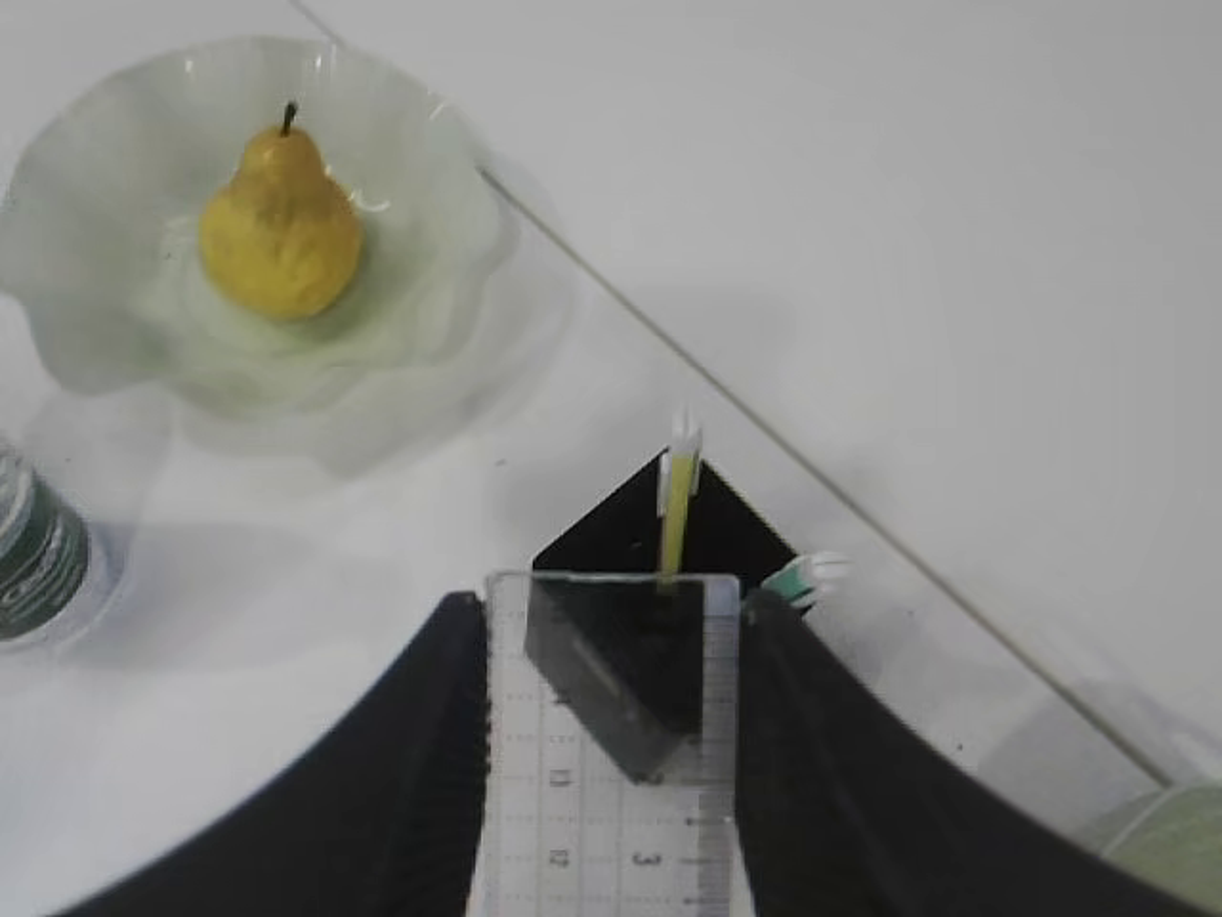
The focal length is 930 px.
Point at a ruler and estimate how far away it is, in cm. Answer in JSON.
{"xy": [608, 784], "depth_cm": 12.2}
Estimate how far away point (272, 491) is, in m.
0.428
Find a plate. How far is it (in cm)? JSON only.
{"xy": [115, 325], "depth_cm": 44.1}
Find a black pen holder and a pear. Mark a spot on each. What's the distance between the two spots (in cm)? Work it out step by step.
Black pen holder: pixel (615, 533), depth ≈ 34.4 cm
Pear: pixel (279, 218), depth ≈ 41.7 cm
Gap in the image plane ≈ 19.8 cm
Depth gap = 41.7 - 34.4 = 7.3 cm
Total distance = √(gap in the image plane² + depth gap²) = √(19.8² + 7.3²) = 21.1 cm
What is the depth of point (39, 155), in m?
0.433
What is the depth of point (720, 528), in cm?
34.5
